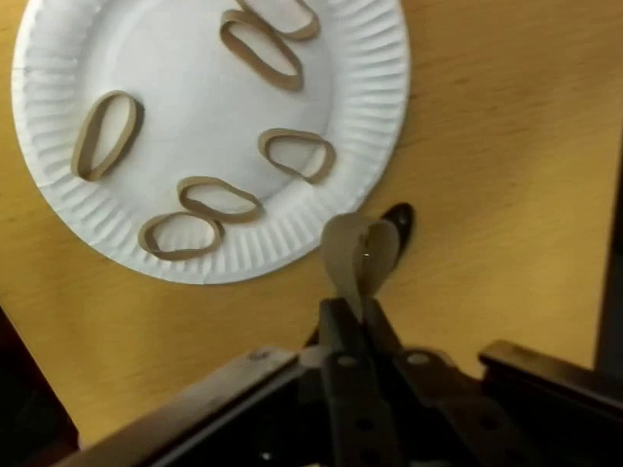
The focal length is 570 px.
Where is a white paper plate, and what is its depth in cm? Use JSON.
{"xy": [138, 47], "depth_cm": 30.7}
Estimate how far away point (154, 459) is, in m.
0.094
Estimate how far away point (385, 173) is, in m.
0.391
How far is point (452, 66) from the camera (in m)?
0.364
